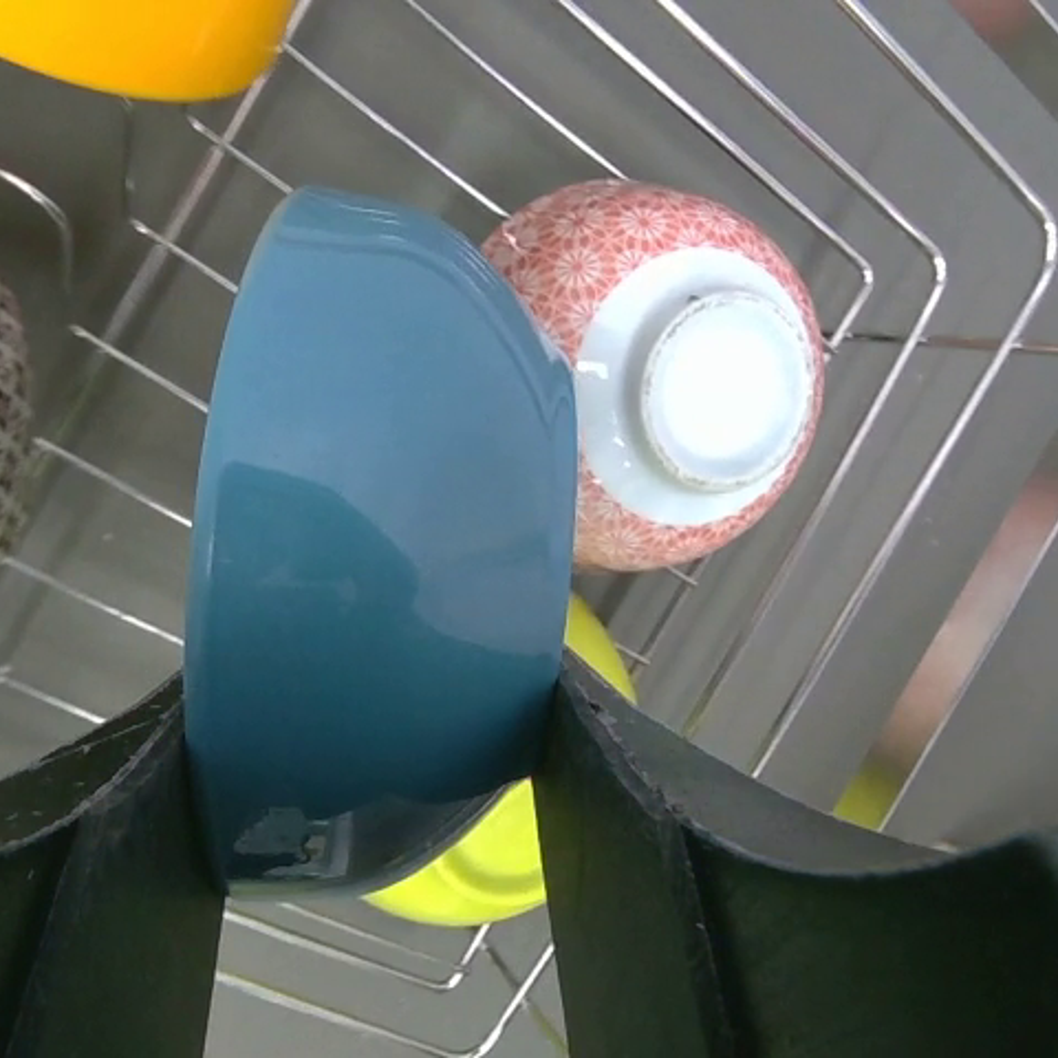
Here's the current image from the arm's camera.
[request] Sanity check: how long is the blue bowl at (389, 494) really (inches)?
[reply] 3.5
[request] Would a 4 inches slot accommodate the blue bowl at (389, 494) widthwise? Answer yes or no.
[reply] yes
[request] What is the distance between the camera and the blue bowl at (389, 494) (inches)?
[reply] 3.8
